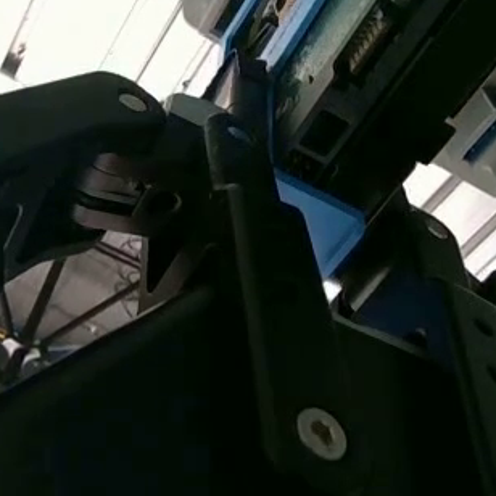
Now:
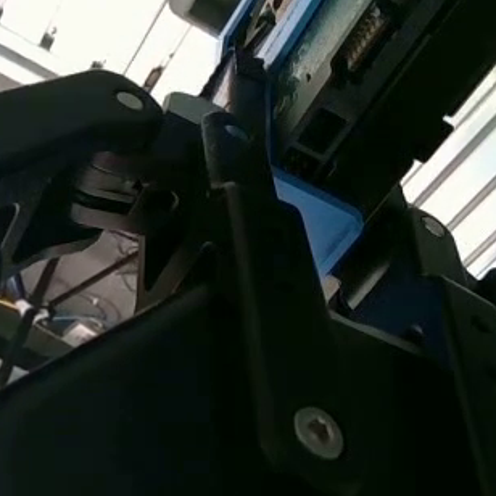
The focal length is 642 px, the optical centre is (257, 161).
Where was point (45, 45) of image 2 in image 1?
[9, 70]
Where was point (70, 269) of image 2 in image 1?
[68, 296]
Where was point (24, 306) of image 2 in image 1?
[13, 346]
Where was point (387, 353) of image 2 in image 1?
on the gripper
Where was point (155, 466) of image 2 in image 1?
on the gripper
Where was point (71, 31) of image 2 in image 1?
[44, 51]
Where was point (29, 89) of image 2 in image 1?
on the gripper
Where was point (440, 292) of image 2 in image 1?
on the gripper
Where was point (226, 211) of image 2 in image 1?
on the gripper
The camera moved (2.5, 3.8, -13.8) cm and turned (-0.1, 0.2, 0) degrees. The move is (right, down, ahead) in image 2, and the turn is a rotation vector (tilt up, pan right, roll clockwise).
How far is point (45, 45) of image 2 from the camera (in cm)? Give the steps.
Match in image 1: (9, 70)
Lens distortion: small
With the camera's turn undone = (9, 70) rotated by (0.1, -0.2, 0) degrees = (6, 69)
Shift in x = 6 - 45 = -39 px
Pixels from centre = 6 - 257 = -251 px
Depth = (focal length * move right - pixels from centre * move ahead) / shift = (642 * 2.5 - (-251) * (-13.8)) / (-39) = (1605 - 3463.8) / (-39) = -1858.8 / (-39) = 47.7 cm
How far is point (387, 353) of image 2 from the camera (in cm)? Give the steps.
Match in image 1: it moves with the camera, so can't triangulate
Estimated depth ~ 8.9 cm
